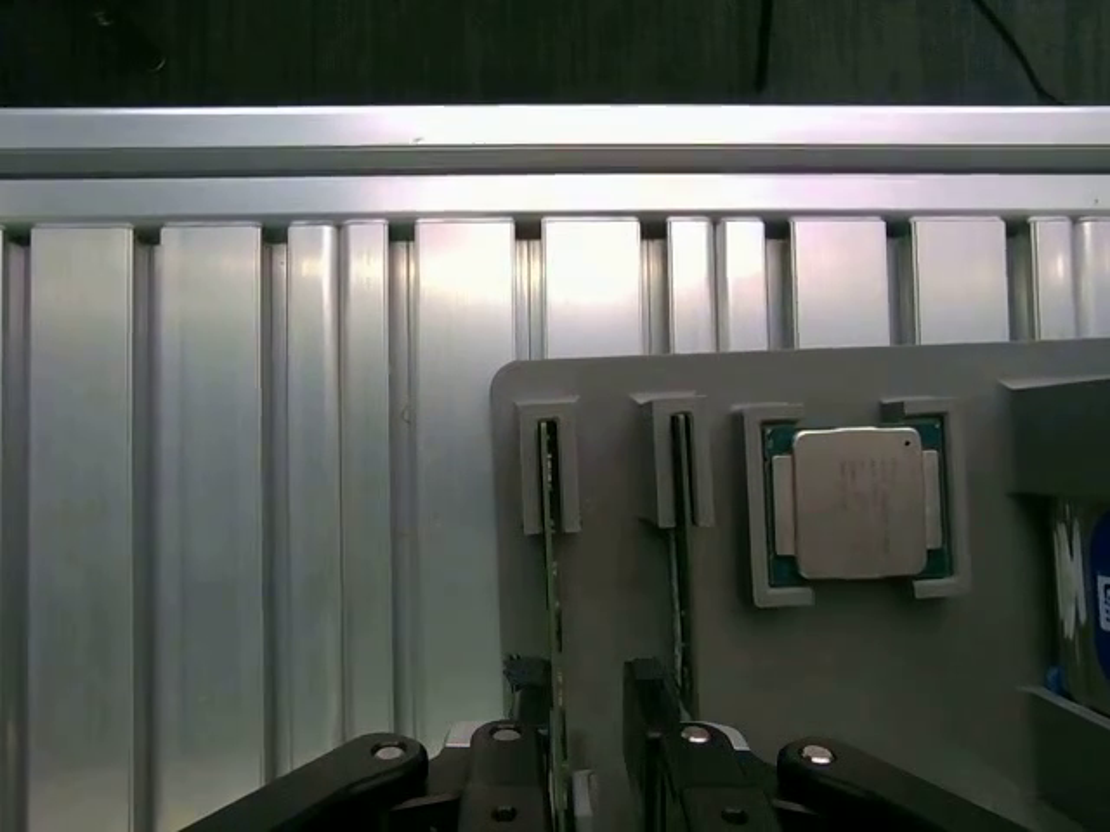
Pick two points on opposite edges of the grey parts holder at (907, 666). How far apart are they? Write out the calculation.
Real size ≈ 17.0 cm
Edge pixels: (502, 595), (1051, 577)
Size in pixels = √((1051 - 502)² + (595 - 577)²) = 549 px
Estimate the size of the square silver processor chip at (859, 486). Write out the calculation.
Real size ≈ 4.2 cm
Edge pixels: (859, 428), (859, 578)
Size in pixels = 578 - 428 = 150 px
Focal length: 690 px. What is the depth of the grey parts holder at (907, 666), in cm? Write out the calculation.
Depth = focal length × real size / size in pixels = 690 × 17.0 / 549 = 21.4 cm
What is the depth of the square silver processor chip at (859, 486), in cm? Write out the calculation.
Depth = focal length × real size / size in pixels = 690 × 4.2 / 150 = 19.3 cm
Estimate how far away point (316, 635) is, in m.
0.209
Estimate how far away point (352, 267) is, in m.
0.213
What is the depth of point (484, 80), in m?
1.069
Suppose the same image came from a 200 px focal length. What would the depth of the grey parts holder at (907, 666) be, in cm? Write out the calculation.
Depth = focal length × real size / size in pixels = 200 × 17.0 / 549 = 6.2 cm
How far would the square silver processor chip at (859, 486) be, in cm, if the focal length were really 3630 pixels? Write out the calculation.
Depth = focal length × real size / size in pixels = 3630 × 4.2 / 150 = 101.6 cm
